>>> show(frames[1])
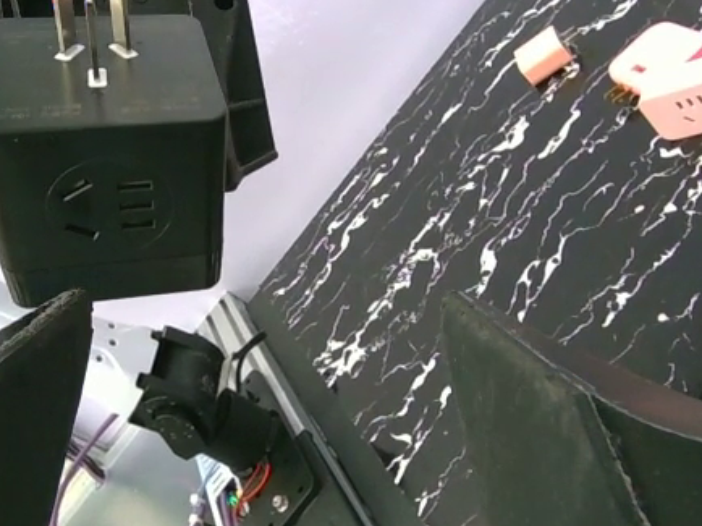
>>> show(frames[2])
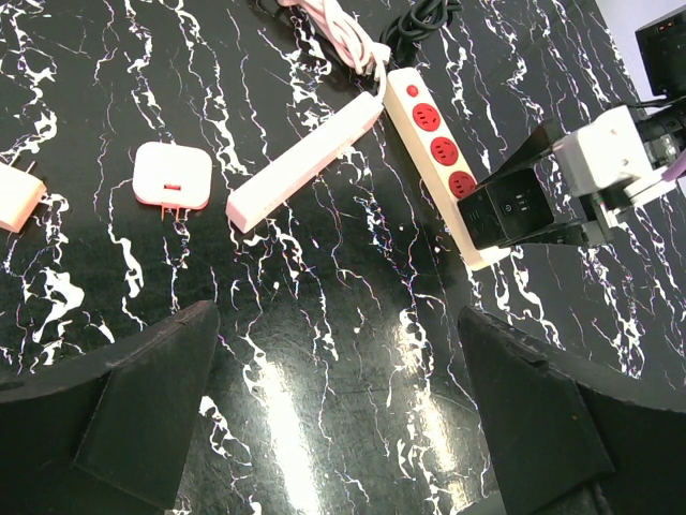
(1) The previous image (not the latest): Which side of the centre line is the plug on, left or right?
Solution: left
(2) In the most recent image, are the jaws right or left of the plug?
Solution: right
